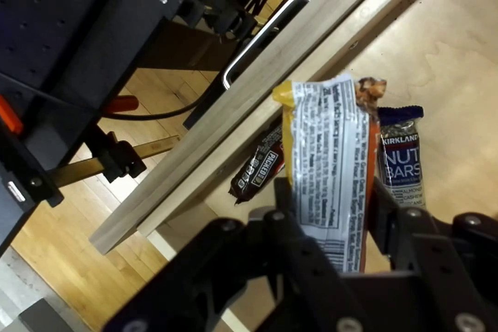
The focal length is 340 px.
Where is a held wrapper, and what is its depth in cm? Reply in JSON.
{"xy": [327, 161], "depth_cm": 14.5}
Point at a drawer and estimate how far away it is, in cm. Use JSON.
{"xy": [484, 92], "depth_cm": 28.9}
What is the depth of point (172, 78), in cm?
111.2
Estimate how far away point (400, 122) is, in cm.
29.7
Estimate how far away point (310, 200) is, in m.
0.151
